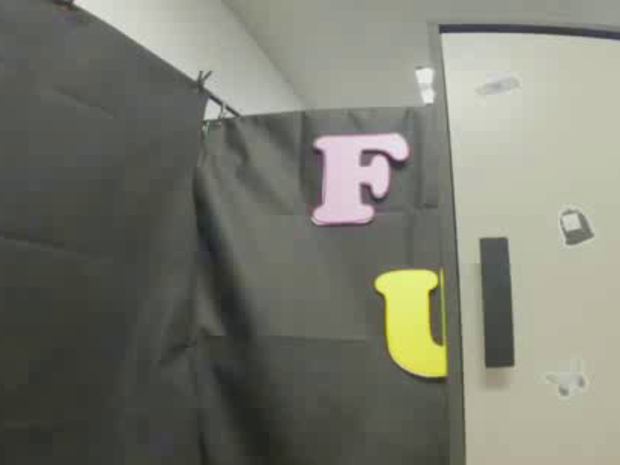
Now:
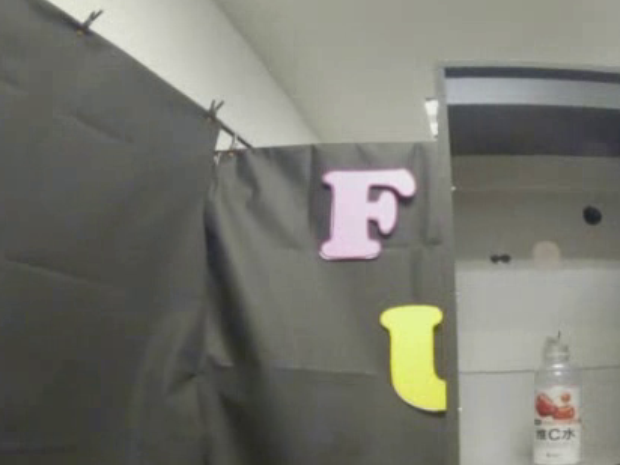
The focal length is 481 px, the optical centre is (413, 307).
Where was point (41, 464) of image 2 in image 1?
[33, 445]
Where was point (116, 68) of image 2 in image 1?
[101, 41]
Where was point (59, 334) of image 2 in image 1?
[47, 310]
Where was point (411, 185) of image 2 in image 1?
[404, 149]
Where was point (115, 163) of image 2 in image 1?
[100, 133]
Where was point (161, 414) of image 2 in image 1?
[155, 388]
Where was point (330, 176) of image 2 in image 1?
[321, 142]
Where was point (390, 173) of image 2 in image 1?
[382, 138]
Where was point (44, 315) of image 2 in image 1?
[31, 290]
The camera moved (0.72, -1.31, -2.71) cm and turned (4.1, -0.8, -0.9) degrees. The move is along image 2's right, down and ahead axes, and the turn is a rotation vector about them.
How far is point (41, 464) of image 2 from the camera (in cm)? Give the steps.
Same point in image 1: (33, 445)
Lens distortion: too large to triangulate
Depth ~ 65.4 cm
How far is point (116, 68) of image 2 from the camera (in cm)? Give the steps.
Same point in image 1: (101, 41)
Lens distortion: too large to triangulate
Depth ~ 89.4 cm
